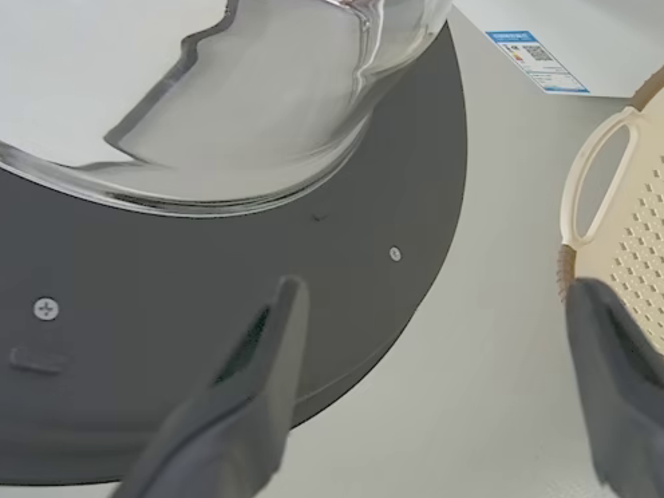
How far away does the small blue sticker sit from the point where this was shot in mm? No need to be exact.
625
